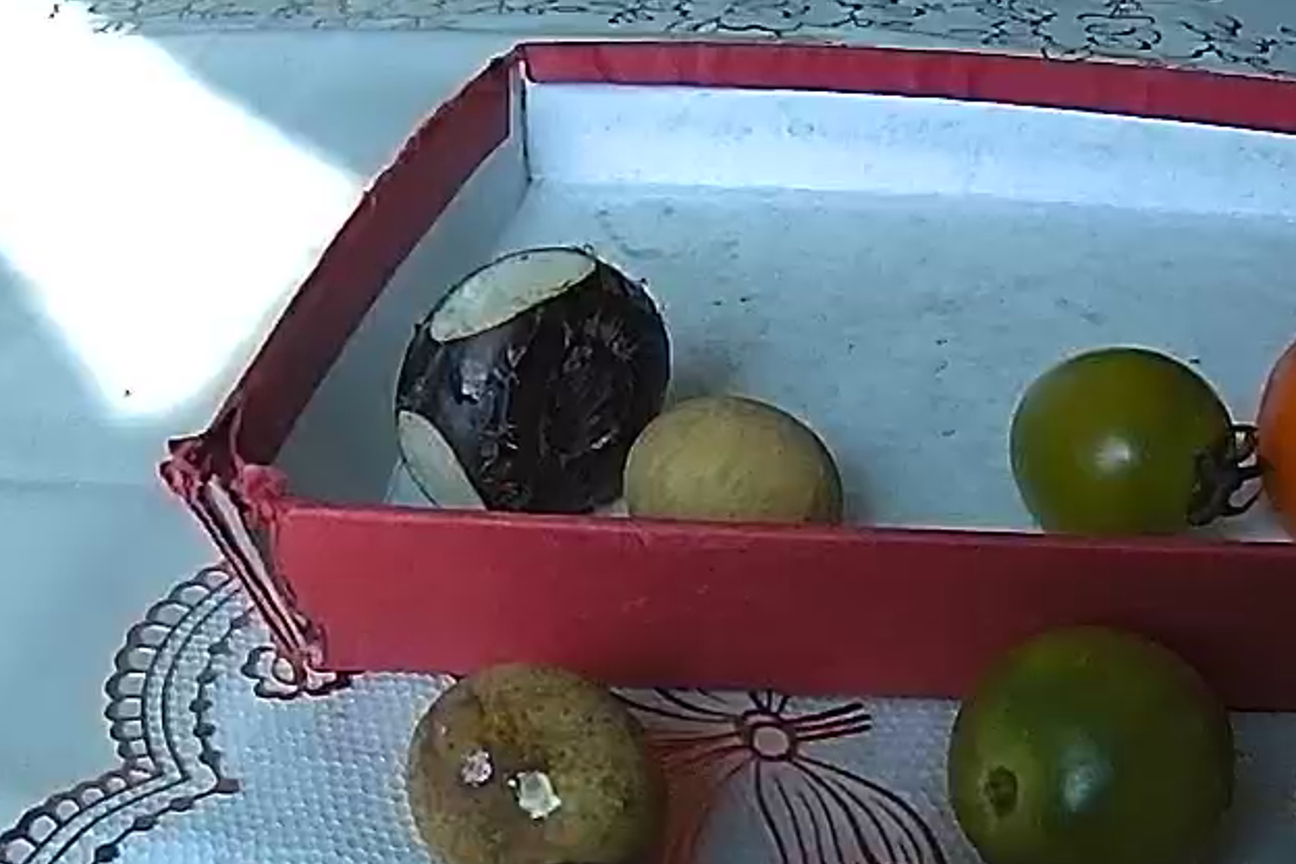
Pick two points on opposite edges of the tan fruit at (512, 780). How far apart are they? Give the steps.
Real span ≈ 2.8 cm
Endpoints: (413, 811), (645, 739)
Span in pixels = √((645 - 413)² + (811 - 739)²) = 243 px
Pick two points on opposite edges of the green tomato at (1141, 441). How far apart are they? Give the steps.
Real span ≈ 3.5 cm
Endpoints: (1010, 441), (1240, 441)
Span in pixels = 1240 - 1010 = 230 px
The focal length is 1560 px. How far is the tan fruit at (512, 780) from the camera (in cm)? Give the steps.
Depth = focal length × real span / span in pixels = 1560 × 2.8 / 243 = 18.0 cm
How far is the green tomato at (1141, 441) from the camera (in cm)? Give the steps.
Depth = focal length × real span / span in pixels = 1560 × 3.5 / 230 = 23.7 cm
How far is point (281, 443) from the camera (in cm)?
22.1
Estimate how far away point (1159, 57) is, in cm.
47.5
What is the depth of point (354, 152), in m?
0.385
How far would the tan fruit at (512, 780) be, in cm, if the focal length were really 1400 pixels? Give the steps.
Depth = focal length × real span / span in pixels = 1400 × 2.8 / 243 = 16.1 cm
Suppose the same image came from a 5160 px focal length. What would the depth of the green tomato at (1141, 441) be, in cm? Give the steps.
Depth = focal length × real span / span in pixels = 5160 × 3.5 / 230 = 78.5 cm
